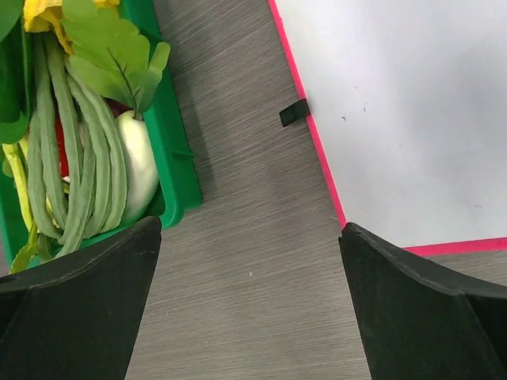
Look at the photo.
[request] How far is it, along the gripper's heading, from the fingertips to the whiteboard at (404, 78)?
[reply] 82 millimetres.
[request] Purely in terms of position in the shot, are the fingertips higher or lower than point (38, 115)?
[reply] Lower.
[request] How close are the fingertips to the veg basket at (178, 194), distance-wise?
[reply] 119 millimetres.
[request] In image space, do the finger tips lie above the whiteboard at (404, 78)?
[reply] No.
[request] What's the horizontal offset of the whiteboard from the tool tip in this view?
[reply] Right by 89 millimetres.
